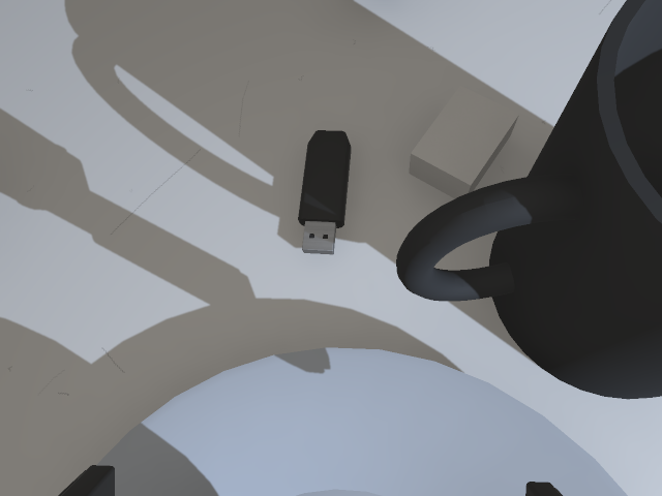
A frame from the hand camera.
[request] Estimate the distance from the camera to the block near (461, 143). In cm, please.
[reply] 18.9cm
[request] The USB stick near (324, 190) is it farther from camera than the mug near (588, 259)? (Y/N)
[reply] Y
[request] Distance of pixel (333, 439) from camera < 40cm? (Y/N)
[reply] Y
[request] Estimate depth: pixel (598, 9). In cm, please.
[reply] 22.3cm
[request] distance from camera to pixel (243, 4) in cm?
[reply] 24.7cm
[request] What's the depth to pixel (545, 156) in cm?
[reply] 12.4cm
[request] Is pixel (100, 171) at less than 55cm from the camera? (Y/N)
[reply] Y
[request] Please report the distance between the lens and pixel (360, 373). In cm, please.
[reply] 16.3cm
